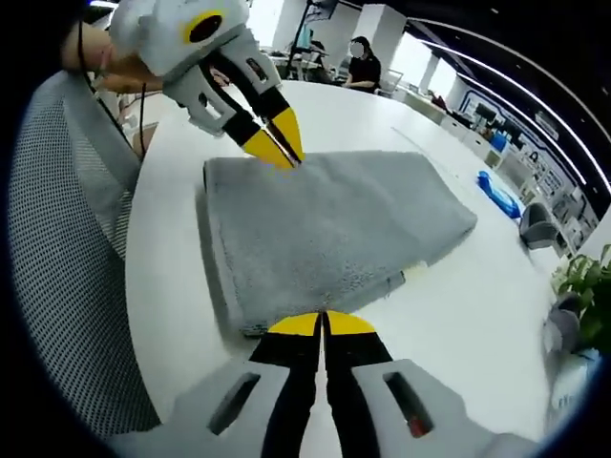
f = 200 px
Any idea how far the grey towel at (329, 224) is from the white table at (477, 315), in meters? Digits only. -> 0.200
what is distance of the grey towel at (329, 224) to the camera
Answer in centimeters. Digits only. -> 17.5
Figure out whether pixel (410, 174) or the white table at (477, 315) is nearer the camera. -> white table at (477, 315)
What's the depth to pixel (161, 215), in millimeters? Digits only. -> 156
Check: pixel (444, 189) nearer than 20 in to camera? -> yes
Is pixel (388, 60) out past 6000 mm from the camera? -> no
